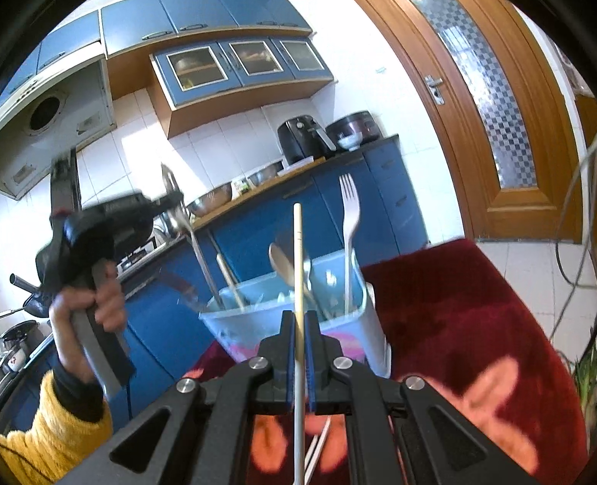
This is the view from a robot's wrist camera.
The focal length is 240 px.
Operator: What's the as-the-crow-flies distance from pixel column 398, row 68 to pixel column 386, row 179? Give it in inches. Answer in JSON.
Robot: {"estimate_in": 28.5}
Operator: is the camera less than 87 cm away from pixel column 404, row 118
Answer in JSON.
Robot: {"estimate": false}
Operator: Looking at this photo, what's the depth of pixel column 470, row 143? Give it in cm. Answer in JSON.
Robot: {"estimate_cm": 96.1}
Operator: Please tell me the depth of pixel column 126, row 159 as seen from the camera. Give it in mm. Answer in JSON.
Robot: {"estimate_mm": 934}
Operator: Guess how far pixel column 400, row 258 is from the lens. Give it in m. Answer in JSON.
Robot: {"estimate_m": 0.441}
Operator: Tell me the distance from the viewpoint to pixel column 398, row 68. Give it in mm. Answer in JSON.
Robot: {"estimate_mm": 1016}
